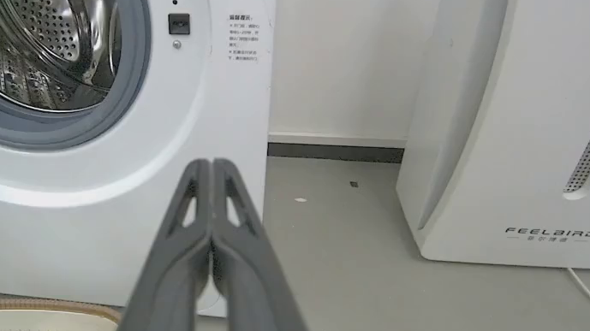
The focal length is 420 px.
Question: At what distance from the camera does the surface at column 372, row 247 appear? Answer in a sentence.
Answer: It's 869 millimeters away.

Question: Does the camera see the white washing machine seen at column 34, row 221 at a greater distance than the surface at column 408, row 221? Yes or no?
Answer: No.

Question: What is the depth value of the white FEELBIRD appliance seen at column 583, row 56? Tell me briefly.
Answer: About 598 millimeters from the camera.

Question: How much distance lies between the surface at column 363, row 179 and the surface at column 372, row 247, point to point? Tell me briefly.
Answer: Somewhere around 230 millimeters.

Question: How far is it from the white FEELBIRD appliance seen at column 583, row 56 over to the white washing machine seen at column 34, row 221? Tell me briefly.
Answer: About 754 millimeters, straight-line.

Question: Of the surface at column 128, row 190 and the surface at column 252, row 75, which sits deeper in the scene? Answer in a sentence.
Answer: The farther one is the surface at column 128, row 190.

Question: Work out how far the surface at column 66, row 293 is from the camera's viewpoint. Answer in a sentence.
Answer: It's roughly 623 millimeters from the lens.

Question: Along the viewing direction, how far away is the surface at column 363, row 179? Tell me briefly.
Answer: 1061 millimeters or so.

